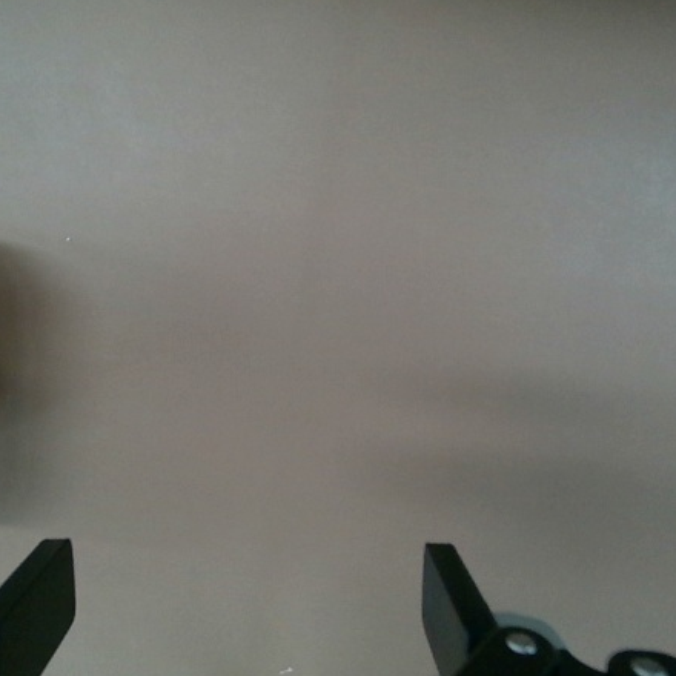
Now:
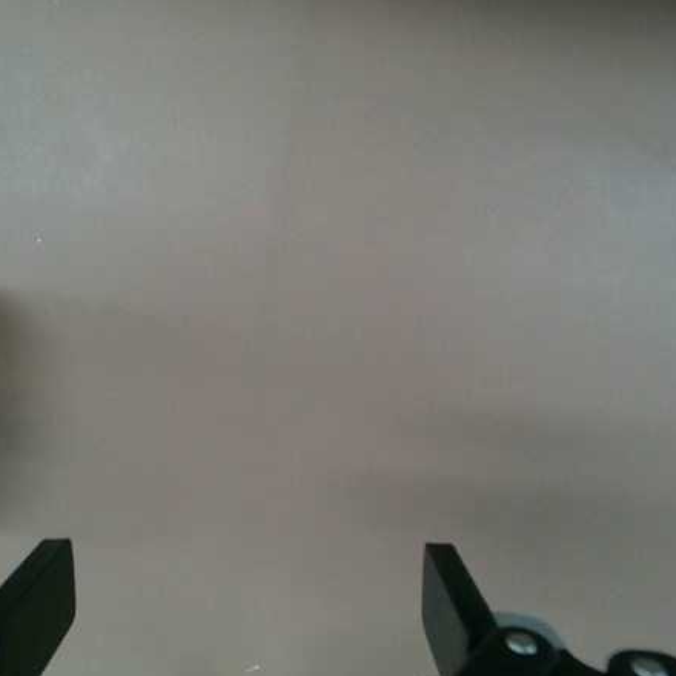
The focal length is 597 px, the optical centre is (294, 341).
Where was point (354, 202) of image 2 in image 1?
[396, 198]
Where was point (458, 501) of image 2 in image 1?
[499, 508]
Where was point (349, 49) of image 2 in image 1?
[393, 35]
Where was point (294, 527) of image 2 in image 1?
[329, 532]
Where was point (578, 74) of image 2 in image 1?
[641, 59]
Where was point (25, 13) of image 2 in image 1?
out of view
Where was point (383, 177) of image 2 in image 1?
[427, 172]
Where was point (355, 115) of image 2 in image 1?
[399, 106]
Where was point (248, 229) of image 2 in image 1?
[284, 227]
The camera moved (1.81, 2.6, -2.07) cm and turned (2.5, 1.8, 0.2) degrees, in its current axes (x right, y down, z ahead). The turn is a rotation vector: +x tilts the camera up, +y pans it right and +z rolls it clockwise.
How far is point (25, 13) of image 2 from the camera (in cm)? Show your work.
Match in image 1: out of view, so can't triangulate
Depth by eye: about 54.5 cm
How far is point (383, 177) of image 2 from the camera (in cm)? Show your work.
Match in image 1: (427, 172)
Lens distortion: small
With the camera's turn undone = (427, 172) rotated by (-2.5, -1.8, -0.2) degrees = (406, 200)
Disparity in x = 406 - 383 = 23 px
Pixels from centre = 406 - 294 = 112 px
Depth = (focal length * move right - pixels from centre * move ahead) / disparity = (597 * 1.81 - 112 * (-2.07)) / 23 = (1080.57 - (-231.84)) / 23 = 1312.41 / 23 = 57.1 cm
